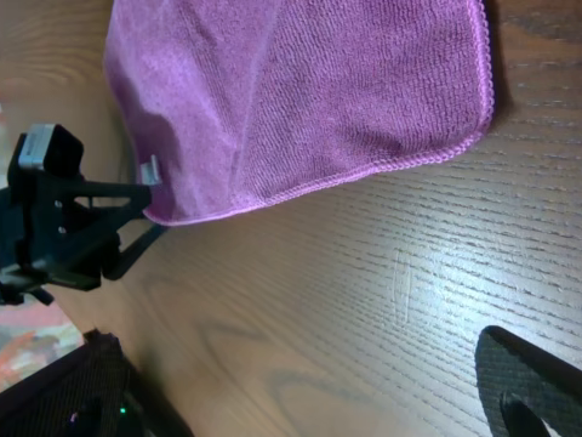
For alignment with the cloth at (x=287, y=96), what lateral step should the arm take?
0.3cm to the left.
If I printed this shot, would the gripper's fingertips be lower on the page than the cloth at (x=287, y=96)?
Yes.
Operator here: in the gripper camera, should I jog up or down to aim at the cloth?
Up.
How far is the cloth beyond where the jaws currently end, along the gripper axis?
About 14.4cm.
